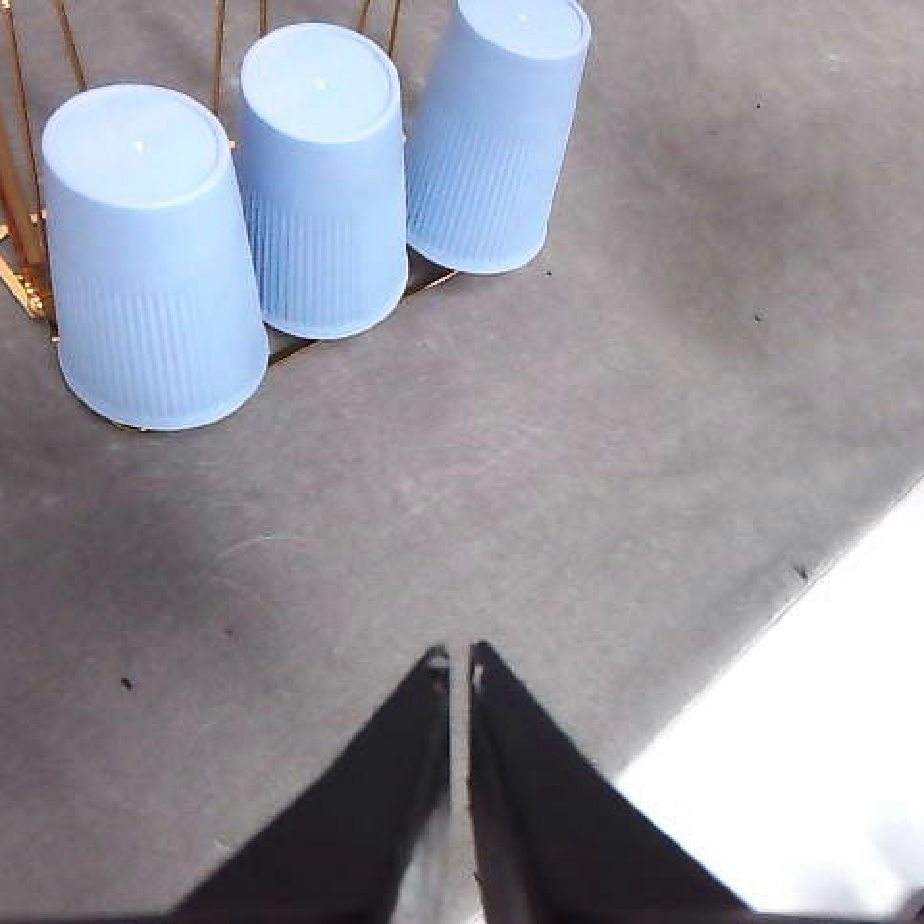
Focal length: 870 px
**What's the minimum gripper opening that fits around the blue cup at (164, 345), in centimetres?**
6.6 centimetres wide.

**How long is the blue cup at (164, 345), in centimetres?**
My estimate is 12.6 centimetres.

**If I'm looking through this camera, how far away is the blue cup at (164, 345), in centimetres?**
Roughly 31.2 centimetres.

